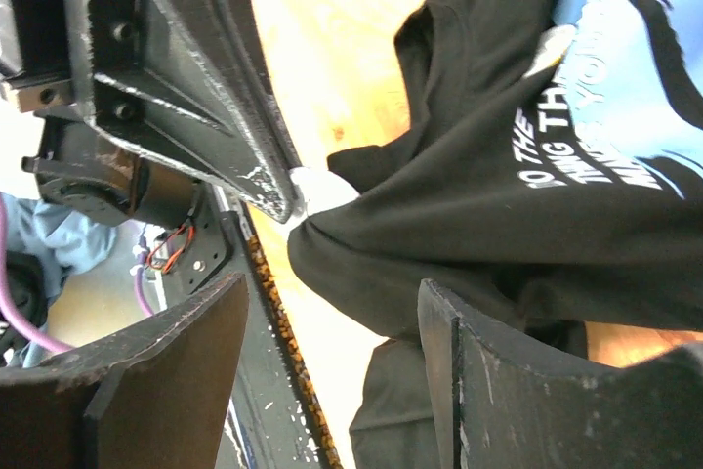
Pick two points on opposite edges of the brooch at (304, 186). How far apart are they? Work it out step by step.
Real span ≈ 1.8 cm
Endpoints: (294, 168), (319, 212)
Span in pixels = √((319 − 294)² + (212 − 168)²) = 51 px
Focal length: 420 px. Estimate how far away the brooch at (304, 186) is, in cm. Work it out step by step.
Distance from the camera = focal length × real span ÷ span in pixels = 420 × 1.8 ÷ 51 = 14.8 cm
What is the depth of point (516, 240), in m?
0.17
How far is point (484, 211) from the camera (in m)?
0.17
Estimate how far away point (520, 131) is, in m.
0.20
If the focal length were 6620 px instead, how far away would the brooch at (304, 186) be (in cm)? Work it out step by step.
Distance from the camera = focal length × real span ÷ span in pixels = 6620 × 1.8 ÷ 51 = 233.6 cm
